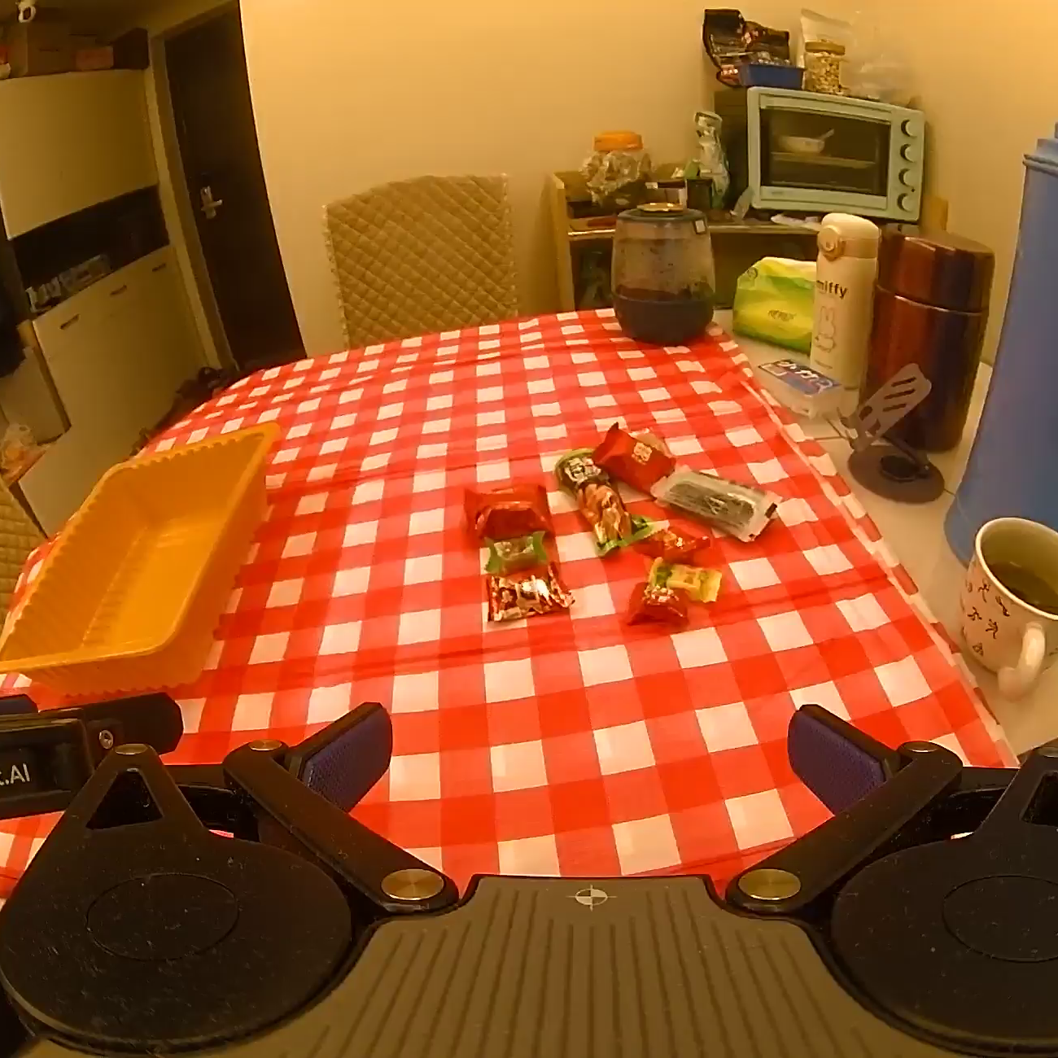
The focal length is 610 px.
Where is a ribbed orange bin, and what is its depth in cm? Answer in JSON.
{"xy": [124, 604], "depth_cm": 41.8}
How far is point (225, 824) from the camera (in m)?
0.08
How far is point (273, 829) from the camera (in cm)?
6.8
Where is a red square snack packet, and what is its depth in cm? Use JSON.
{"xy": [625, 456], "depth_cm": 46.2}
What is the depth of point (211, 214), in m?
2.43
